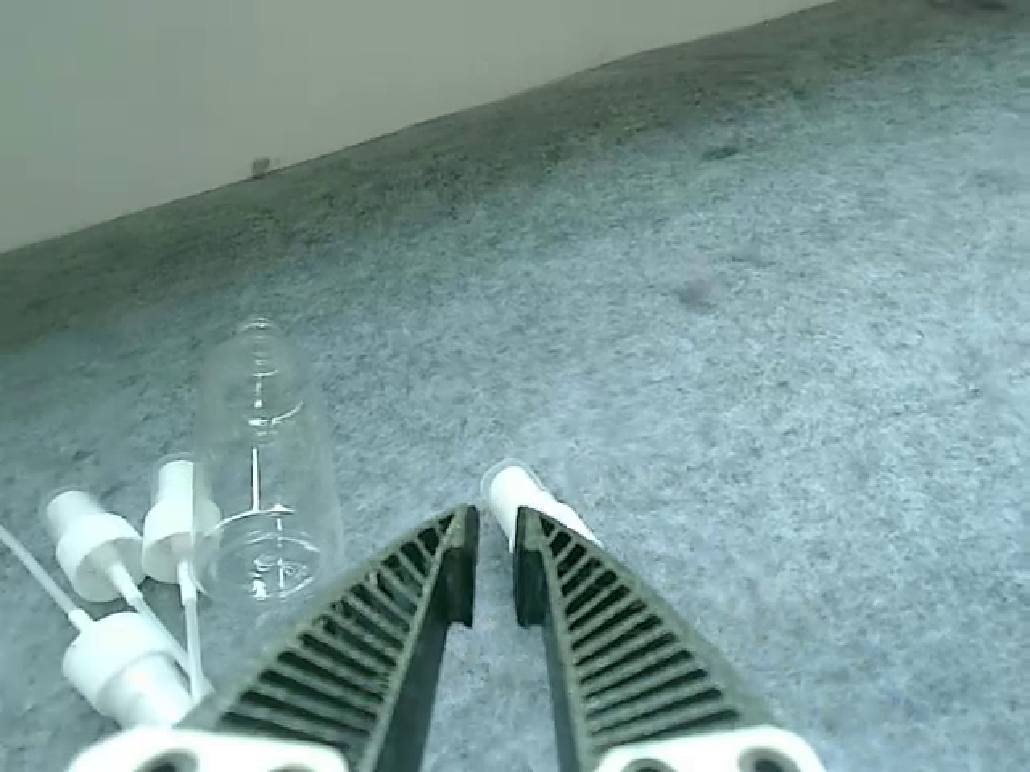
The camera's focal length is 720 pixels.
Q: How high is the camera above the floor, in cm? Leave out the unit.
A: 19.0
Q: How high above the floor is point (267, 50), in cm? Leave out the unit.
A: 6.0
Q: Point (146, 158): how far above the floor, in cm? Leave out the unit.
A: 2.5
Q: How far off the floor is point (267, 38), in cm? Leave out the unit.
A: 6.6
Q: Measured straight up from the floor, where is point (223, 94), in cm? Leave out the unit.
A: 4.5
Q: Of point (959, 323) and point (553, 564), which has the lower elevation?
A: point (959, 323)
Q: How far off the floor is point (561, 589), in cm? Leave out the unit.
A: 8.5
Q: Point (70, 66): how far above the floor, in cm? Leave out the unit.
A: 7.9
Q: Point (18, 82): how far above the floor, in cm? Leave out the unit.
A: 7.9
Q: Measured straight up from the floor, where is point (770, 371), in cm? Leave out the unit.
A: 0.0
